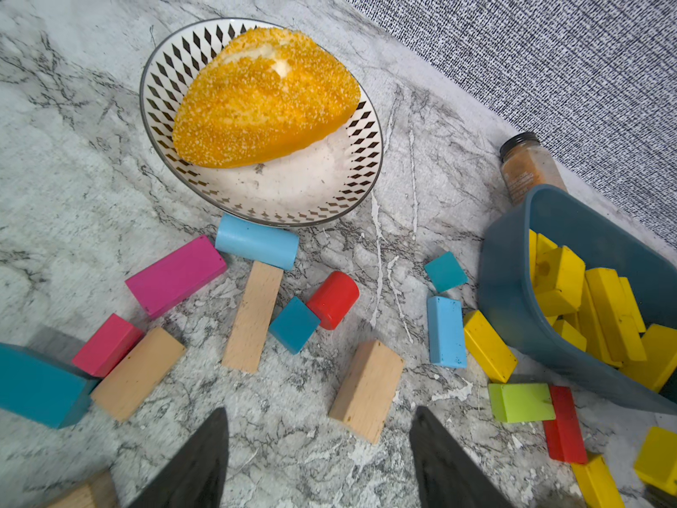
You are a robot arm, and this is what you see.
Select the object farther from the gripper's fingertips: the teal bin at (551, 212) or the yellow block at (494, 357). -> the teal bin
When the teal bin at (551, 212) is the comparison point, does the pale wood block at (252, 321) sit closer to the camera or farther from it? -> closer
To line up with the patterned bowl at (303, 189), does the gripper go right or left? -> left
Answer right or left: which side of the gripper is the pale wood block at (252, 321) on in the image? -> left
